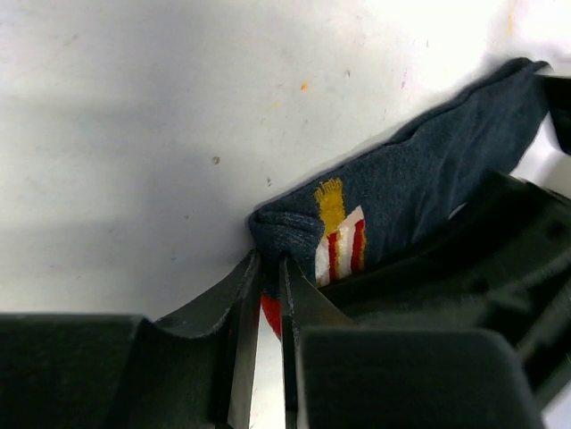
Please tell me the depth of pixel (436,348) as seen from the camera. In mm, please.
About 32 millimeters.
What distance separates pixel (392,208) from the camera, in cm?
About 17.6 centimeters.
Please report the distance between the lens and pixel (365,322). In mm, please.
Looks like 148 millimeters.
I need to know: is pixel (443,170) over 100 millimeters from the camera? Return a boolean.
True
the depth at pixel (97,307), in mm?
The camera is 120 millimeters from pixel (97,307).
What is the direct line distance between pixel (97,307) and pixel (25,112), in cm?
6.7 centimeters
